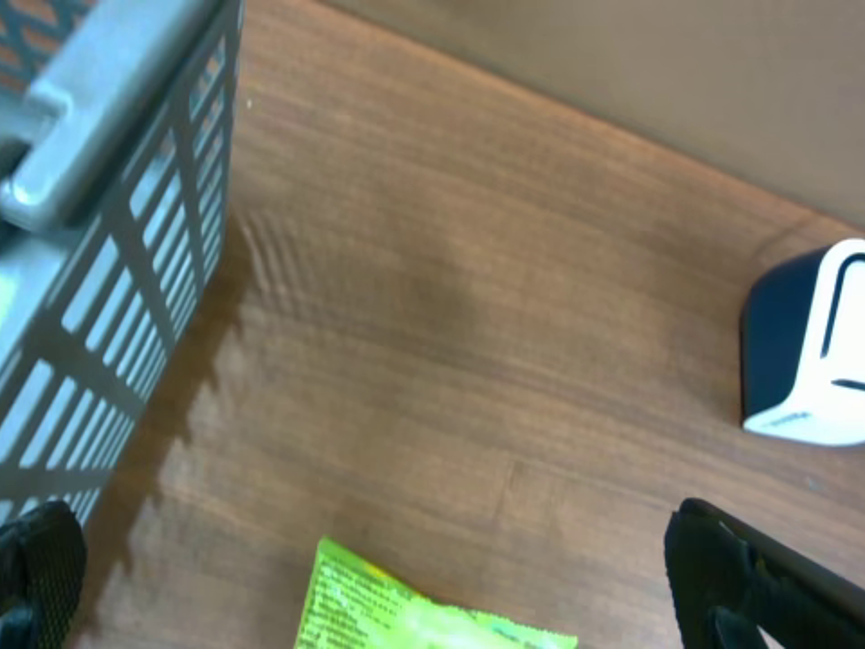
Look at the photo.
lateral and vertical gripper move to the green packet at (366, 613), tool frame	0.5 centimeters left; 20.2 centimeters down.
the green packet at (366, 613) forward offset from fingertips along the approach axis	14.1 centimeters.
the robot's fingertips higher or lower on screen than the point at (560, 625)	Higher.
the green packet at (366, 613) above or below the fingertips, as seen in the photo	Below.
